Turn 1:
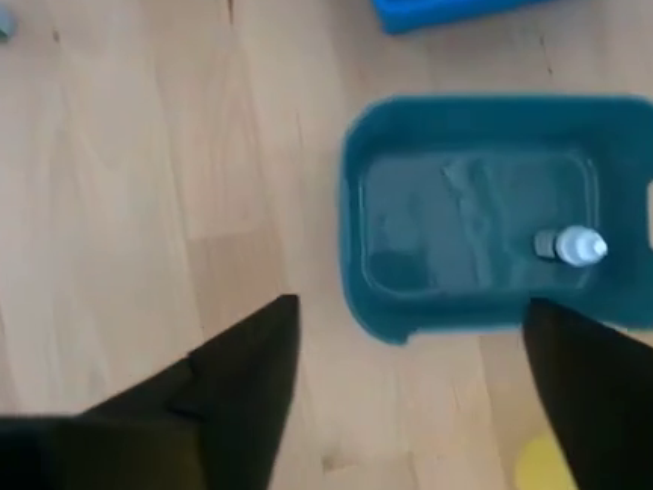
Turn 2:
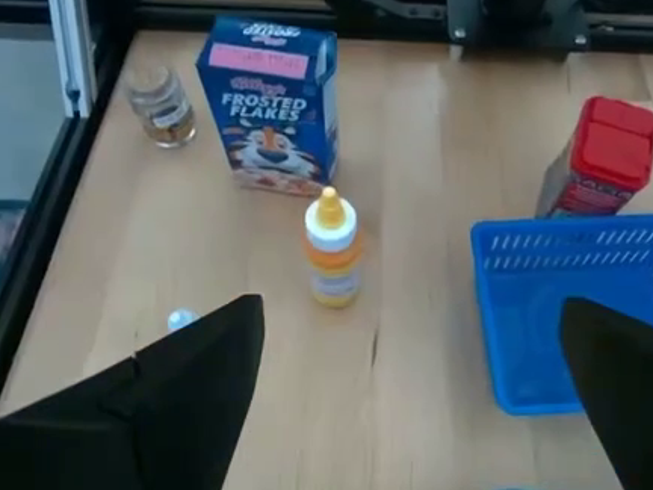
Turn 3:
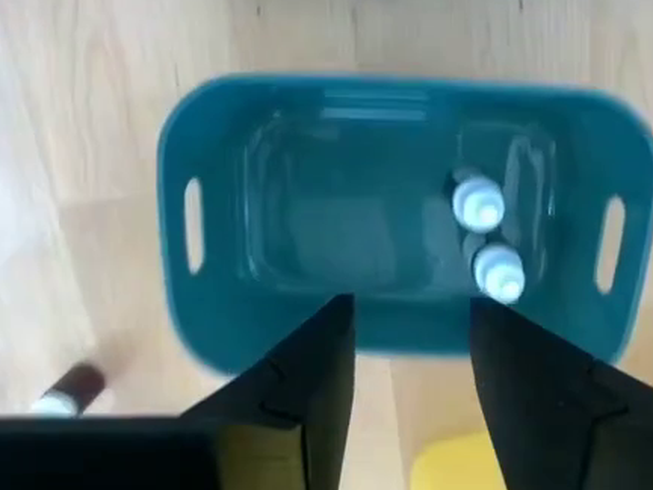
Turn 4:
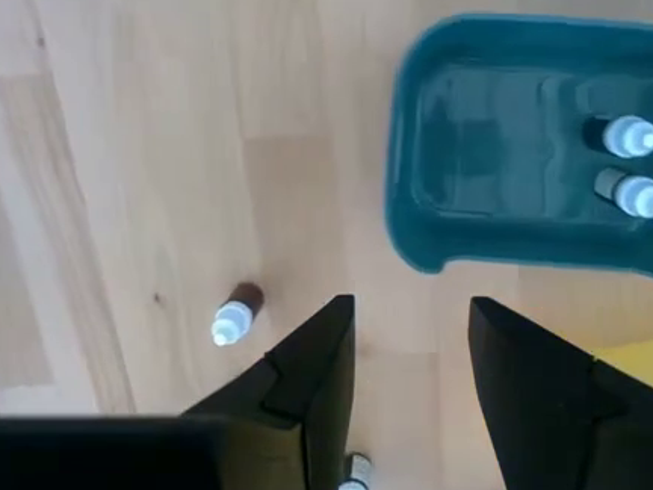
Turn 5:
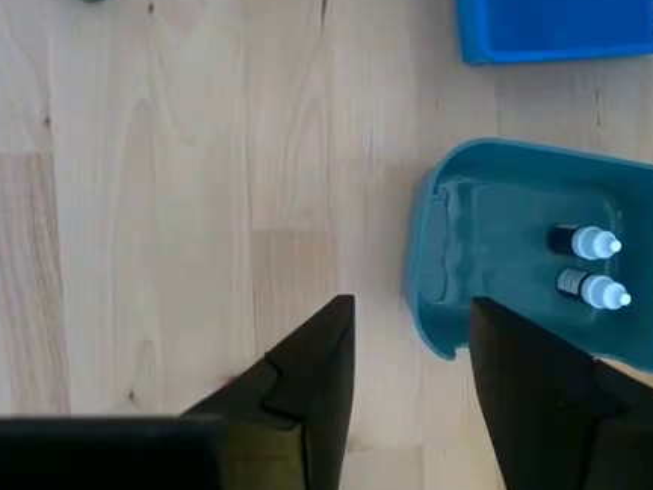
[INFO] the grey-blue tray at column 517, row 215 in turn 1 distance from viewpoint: 257 millimetres
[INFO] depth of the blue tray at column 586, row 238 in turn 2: 304 millimetres
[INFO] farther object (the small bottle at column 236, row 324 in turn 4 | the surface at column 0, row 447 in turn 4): The small bottle at column 236, row 324 in turn 4
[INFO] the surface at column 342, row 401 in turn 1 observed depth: 260 millimetres
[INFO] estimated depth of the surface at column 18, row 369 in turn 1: 258 millimetres
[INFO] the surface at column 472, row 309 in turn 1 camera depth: 248 millimetres
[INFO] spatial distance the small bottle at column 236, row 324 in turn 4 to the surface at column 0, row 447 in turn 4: 218 millimetres
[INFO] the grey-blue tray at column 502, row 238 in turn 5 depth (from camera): 281 millimetres
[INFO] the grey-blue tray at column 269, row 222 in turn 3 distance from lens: 218 millimetres
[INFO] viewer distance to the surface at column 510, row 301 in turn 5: 285 millimetres
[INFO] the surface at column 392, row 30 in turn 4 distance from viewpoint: 234 millimetres
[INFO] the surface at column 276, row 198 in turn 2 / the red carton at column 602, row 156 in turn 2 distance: 228 millimetres
